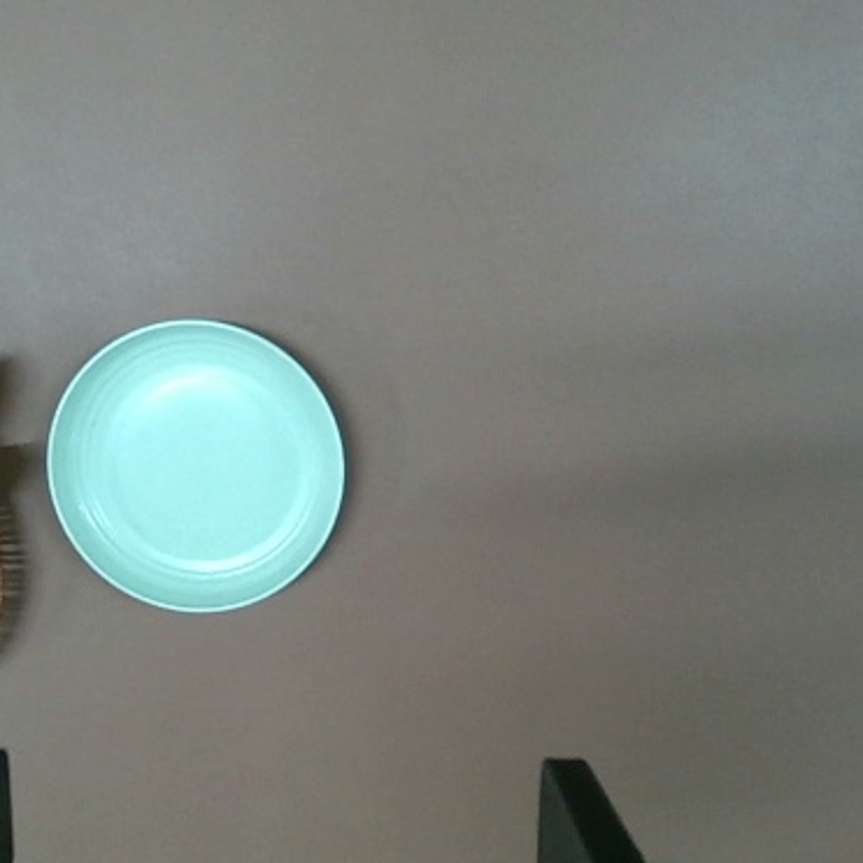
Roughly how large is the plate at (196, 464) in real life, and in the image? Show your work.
True size: about 19.9 cm
Edges: (47, 467), (345, 467)
Apparent size = 345 - 47 = 298 px
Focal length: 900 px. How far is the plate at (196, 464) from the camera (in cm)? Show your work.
Distance = focal length * true size / apparent size = 900 * 19.9 / 298 = 60.1 cm
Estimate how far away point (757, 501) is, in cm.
61.9
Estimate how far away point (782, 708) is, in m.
0.648
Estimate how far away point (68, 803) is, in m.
0.682
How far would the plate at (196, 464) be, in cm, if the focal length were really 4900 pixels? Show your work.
Distance = focal length * true size / apparent size = 4900 * 19.9 / 298 = 327.2 cm
